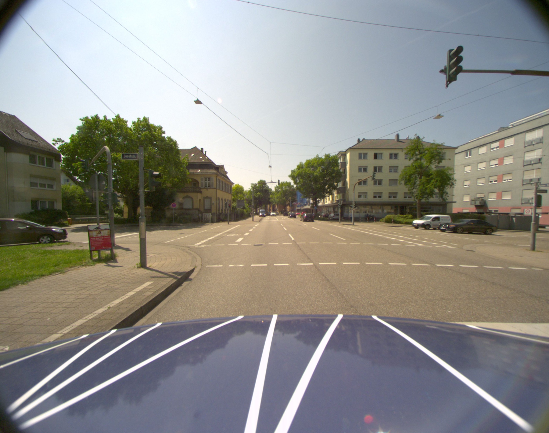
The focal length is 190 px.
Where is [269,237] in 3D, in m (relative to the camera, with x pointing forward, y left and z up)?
(13.53, 0.40, -1.29)

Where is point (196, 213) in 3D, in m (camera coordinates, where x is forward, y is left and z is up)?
(34.37, 14.04, 0.86)

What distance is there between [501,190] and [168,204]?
6518 centimetres

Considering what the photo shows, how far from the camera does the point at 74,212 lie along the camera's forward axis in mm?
43423

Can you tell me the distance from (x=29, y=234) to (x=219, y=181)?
28.3m

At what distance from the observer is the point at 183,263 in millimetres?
6896

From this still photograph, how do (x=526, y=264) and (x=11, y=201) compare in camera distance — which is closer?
(x=526, y=264)

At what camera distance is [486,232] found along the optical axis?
1878cm

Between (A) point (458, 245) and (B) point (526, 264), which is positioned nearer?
(B) point (526, 264)

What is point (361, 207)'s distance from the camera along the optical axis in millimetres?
42952

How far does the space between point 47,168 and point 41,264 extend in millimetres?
28163

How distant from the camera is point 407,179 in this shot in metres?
37.8

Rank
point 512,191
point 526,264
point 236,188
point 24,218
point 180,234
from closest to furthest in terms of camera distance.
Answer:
1. point 526,264
2. point 180,234
3. point 24,218
4. point 512,191
5. point 236,188

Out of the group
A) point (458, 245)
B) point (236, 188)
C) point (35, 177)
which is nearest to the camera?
point (458, 245)

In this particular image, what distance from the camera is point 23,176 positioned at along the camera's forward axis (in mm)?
21792

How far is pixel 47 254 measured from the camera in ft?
27.3

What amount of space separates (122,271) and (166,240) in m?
7.94

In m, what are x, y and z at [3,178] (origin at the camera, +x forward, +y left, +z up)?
(21.02, 29.69, 4.38)

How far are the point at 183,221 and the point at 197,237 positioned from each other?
14964 mm

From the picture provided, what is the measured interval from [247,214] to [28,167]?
36003 millimetres

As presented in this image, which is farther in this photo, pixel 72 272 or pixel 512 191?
pixel 512 191

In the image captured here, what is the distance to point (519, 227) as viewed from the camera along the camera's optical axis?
29.1m

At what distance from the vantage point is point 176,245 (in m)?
11.1
